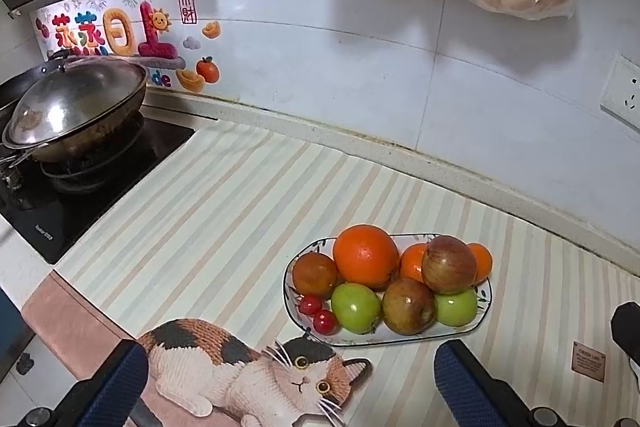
Q1. Which would survive longer if the image were gradually cropped from the left: the green apple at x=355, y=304 or the calico cat?
A1. the green apple

Q2. Starting from the centre of the picture, which direction leads toward the calico cat, right or left?
A2. left

Q3. Does a band rising from the image's bottom edge touch the calico cat before it touches the dull brownish-orange round fruit at x=313, y=273?
A3. yes

